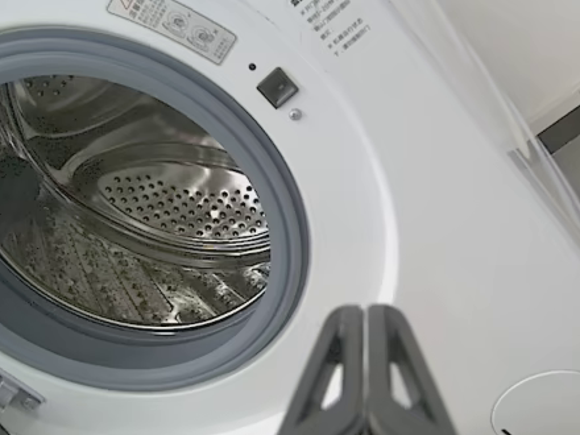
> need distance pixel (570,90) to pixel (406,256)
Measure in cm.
roughly 66.5 cm
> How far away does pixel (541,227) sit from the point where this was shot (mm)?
roughly 483 mm
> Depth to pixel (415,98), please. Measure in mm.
roughly 443 mm
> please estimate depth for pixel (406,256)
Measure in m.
roughly 0.505 m
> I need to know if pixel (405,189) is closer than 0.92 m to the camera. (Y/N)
Y
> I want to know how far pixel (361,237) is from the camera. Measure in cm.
roughly 52.3 cm
